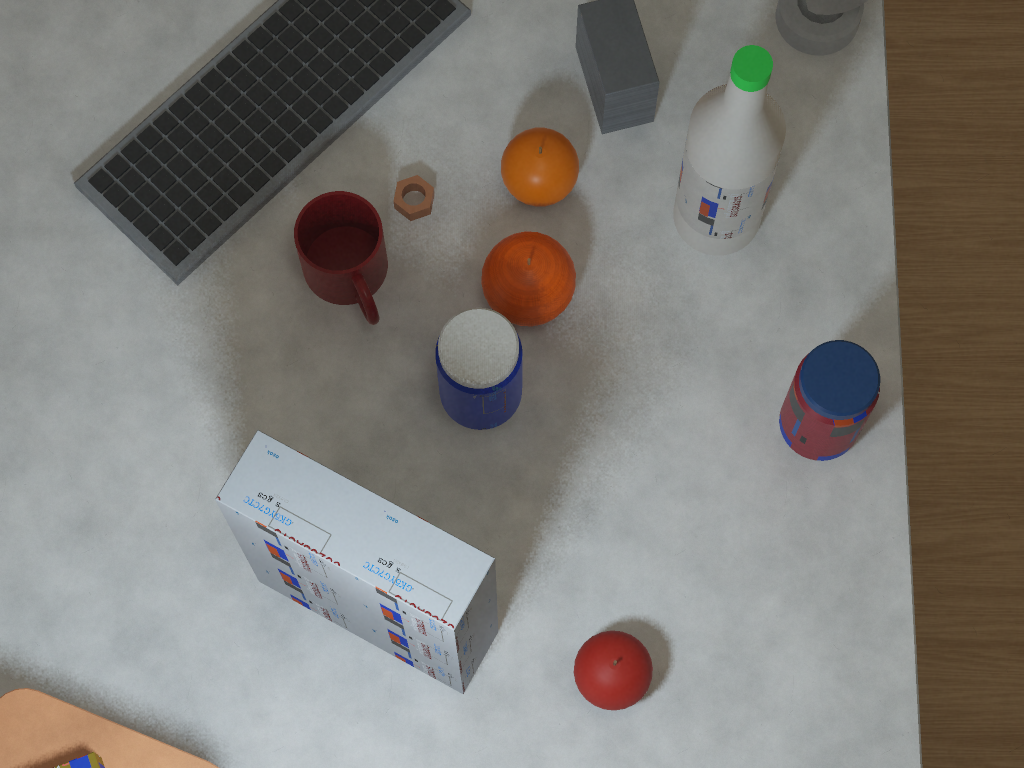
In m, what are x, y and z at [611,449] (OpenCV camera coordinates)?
(0.083, 0.055, 1.838)

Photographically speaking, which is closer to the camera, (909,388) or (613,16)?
(613,16)

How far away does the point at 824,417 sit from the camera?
67.96 inches

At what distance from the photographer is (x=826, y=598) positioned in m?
1.800

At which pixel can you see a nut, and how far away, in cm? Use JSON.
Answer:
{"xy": [409, 187], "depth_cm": 189.8}

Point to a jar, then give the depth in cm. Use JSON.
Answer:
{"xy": [479, 368], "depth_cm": 172.5}

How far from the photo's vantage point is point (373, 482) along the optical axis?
183.0cm

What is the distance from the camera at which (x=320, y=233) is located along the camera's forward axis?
1888 millimetres

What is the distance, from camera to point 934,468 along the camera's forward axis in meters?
2.726

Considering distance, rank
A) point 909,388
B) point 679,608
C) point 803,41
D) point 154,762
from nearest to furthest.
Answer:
1. point 154,762
2. point 679,608
3. point 803,41
4. point 909,388

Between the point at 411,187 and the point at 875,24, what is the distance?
0.441 meters

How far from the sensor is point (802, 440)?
1.794 m

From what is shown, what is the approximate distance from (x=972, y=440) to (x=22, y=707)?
145.1 centimetres

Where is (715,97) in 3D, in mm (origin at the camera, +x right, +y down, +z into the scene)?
(157, -221, 1690)

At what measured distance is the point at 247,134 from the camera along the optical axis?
75.00 inches

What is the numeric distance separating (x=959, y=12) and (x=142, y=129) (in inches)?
54.50

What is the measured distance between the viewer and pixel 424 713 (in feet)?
5.817

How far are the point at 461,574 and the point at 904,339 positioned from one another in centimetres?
137.4

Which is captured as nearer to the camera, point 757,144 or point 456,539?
point 456,539
